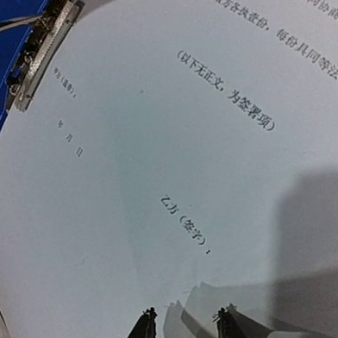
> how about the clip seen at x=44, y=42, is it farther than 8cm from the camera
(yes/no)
Yes.
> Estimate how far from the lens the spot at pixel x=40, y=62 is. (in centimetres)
15.1cm.
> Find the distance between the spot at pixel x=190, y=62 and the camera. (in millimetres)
104mm.
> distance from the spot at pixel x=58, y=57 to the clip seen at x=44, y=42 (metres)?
0.015m.
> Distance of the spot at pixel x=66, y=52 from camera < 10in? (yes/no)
Yes.
